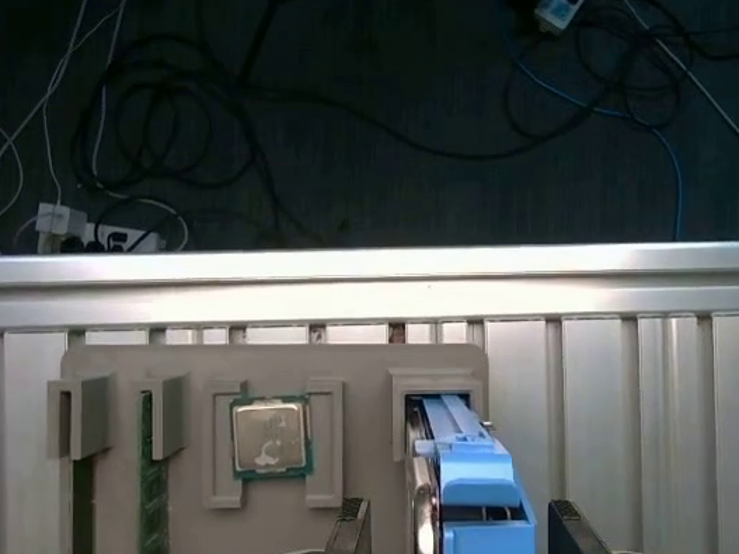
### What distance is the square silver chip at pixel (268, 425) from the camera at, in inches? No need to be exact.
10 in

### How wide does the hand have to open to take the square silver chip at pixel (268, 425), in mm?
34 mm

